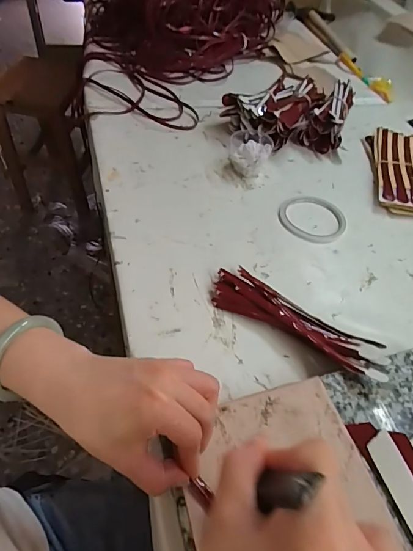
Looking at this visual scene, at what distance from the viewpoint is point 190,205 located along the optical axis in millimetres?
516

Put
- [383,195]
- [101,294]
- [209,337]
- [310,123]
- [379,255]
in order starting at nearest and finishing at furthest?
[209,337]
[379,255]
[383,195]
[310,123]
[101,294]

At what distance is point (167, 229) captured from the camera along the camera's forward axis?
48.0 centimetres

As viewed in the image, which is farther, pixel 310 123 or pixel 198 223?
pixel 310 123

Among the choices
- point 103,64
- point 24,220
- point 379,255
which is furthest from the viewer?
point 24,220

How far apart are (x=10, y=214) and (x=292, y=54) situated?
121.8 cm

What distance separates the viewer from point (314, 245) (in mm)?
483

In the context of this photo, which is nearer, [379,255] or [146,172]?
[379,255]

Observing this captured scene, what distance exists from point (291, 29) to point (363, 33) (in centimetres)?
22.8

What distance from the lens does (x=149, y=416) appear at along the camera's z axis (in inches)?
9.11

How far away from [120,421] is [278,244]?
12.61 inches

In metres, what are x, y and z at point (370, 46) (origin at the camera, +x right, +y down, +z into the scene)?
(0.419, -0.585, 0.924)

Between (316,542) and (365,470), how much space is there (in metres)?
0.176

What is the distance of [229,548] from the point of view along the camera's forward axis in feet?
0.550

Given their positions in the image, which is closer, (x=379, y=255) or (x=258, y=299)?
(x=258, y=299)

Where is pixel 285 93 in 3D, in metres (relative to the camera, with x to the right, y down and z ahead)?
(0.144, -0.330, 0.656)

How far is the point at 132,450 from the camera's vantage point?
242mm

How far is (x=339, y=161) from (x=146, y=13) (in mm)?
552

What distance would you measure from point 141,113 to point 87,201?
90.4 cm

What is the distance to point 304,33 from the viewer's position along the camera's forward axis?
0.877 metres

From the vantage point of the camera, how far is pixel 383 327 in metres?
0.415

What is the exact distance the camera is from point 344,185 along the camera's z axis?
57.0 cm

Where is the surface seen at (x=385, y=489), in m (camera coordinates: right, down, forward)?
(0.143, 0.170, 0.288)
